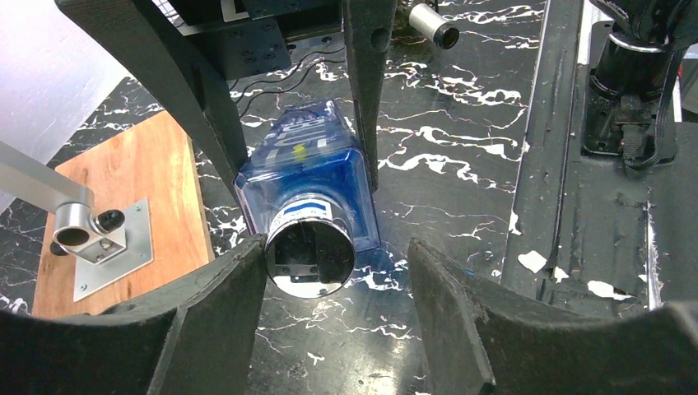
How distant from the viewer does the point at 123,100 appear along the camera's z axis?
2.058 ft

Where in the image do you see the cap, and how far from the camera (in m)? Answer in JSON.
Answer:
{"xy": [310, 254], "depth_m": 0.129}

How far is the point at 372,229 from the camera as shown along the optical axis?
0.549 ft

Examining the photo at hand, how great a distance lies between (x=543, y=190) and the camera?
33.6 centimetres

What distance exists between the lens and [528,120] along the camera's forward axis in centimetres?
37.8

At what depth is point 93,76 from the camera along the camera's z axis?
2.109ft

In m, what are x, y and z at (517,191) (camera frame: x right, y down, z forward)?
(0.168, -0.009, 0.340)

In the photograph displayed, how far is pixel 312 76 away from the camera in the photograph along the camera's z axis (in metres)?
0.515

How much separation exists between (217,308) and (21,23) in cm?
71.8

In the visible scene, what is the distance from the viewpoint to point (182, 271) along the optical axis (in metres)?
0.375

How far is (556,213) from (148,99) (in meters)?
0.629

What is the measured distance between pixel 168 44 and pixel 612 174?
0.369 metres

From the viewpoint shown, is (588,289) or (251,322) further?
(588,289)

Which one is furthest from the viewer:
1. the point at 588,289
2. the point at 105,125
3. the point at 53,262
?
the point at 105,125

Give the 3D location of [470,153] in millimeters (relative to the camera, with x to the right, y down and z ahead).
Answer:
(135, -50, 374)

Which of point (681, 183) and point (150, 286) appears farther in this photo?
point (150, 286)

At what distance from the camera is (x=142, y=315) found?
65mm

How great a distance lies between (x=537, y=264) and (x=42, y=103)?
751mm
